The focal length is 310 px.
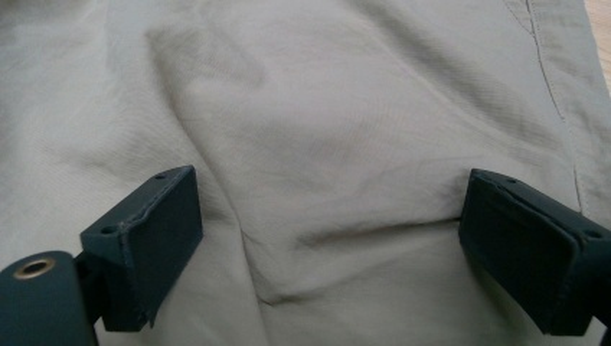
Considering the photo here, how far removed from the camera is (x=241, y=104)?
11.9cm

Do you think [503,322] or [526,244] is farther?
[503,322]

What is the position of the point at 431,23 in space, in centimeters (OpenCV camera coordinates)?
(5.5, -6.4, 13.5)

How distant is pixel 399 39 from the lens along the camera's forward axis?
0.14 metres

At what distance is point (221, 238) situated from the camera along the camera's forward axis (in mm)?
103

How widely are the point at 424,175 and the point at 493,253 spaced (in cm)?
3.2

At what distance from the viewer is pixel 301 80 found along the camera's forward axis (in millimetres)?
127

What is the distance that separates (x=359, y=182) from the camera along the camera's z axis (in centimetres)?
10.9

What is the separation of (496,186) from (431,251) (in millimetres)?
29

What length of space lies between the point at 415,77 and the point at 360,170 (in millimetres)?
50

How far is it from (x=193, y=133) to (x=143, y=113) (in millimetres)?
19

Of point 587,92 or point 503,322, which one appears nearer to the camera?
point 503,322

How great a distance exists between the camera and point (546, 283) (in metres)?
0.07

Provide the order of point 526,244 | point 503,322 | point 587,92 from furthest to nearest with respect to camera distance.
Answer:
point 587,92
point 503,322
point 526,244

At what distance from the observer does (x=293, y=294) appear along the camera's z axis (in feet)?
0.32

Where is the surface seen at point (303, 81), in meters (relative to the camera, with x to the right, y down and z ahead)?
(-0.001, -0.037, 0.127)

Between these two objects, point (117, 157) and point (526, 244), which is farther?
point (117, 157)

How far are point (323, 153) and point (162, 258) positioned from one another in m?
0.06

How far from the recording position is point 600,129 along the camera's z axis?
112 millimetres

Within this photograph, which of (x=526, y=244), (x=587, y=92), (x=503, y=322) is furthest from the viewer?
(x=587, y=92)

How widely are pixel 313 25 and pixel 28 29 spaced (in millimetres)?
133

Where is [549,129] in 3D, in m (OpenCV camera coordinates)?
(0.089, -0.016, 0.112)

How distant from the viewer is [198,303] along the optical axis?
3.78 inches
